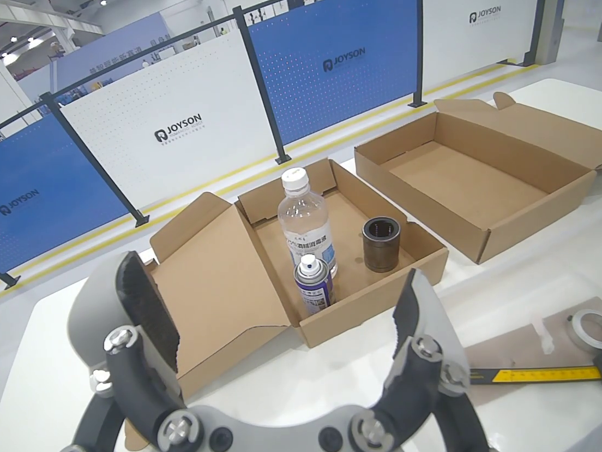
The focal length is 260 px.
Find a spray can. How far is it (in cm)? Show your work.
Location: (313, 279)
Edge pixels: (298, 288), (331, 276)
Apparent size = √((331 − 298)² + (288 − 276)²) = 35 px
Physical size ≈ 4.1 cm
Depth = focal length × physical size ÷ apparent size = 260 × 4.1 ÷ 35 = 30.5 cm
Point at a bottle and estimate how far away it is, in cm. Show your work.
Location: (303, 214)
Edge pixels: (281, 227), (328, 220)
Apparent size = √((328 − 281)² + (227 − 220)²) = 48 px
Physical size ≈ 6.0 cm
Depth = focal length × physical size ÷ apparent size = 260 × 6.0 ÷ 48 = 32.5 cm
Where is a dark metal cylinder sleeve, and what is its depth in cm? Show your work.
Location: (381, 232)
Edge pixels: (381, 216), (381, 272)
Apparent size = 272 − 216 = 56 px
Physical size ≈ 8.1 cm
Depth = focal length × physical size ÷ apparent size = 260 × 8.1 ÷ 56 = 37.6 cm
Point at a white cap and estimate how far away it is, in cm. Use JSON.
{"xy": [294, 180], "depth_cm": 29.8}
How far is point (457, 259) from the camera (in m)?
0.377
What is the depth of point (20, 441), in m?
0.365
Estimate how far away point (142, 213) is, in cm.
249.0
